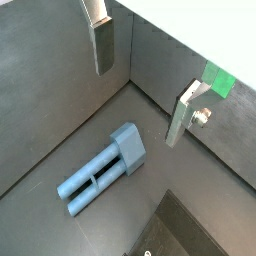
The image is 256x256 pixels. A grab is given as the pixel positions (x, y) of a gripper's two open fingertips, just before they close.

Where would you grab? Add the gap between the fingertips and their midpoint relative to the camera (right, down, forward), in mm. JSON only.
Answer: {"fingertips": [[101, 140], [115, 182]], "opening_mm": 69, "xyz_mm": [-30, 42, 284]}

